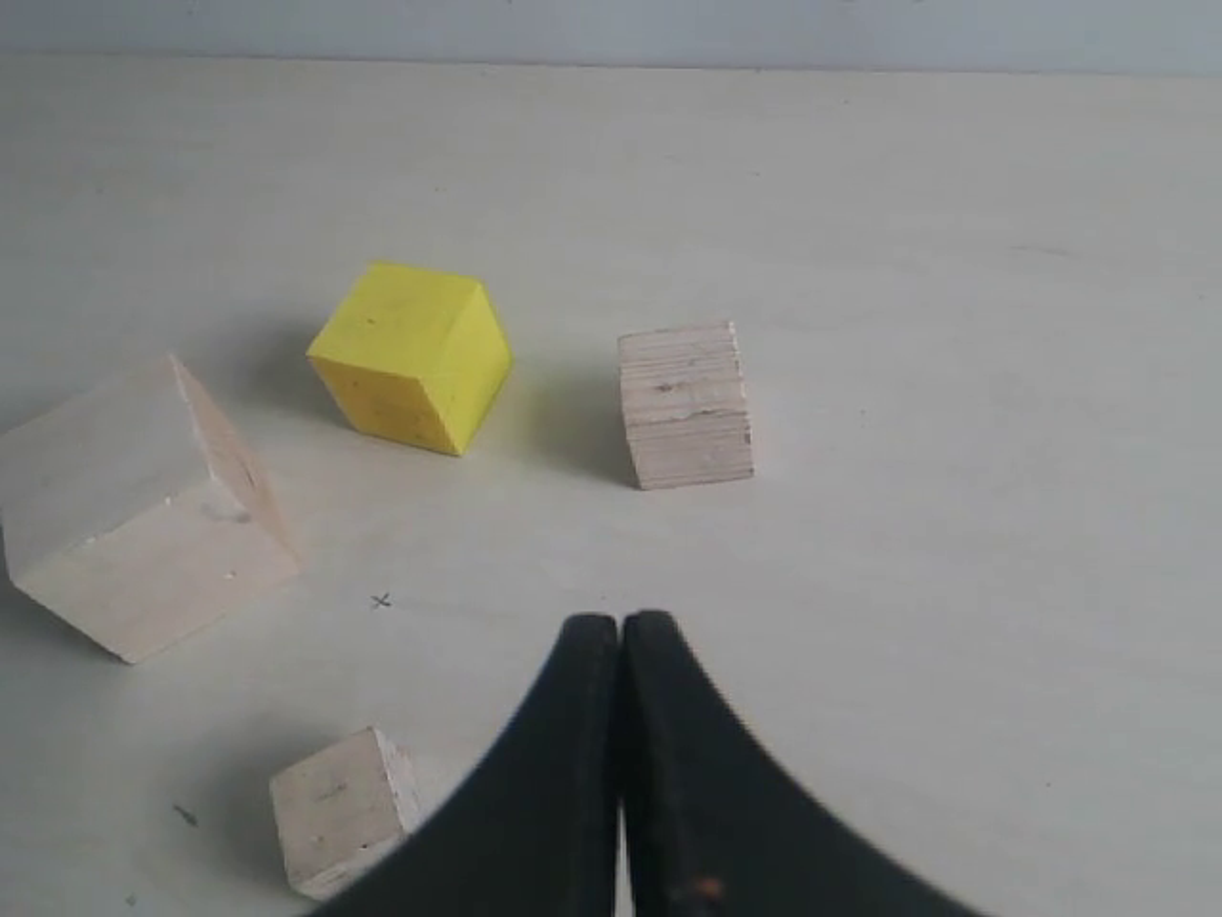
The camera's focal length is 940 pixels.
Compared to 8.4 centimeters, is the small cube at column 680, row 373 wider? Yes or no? No.
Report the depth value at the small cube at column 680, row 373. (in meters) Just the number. 0.386
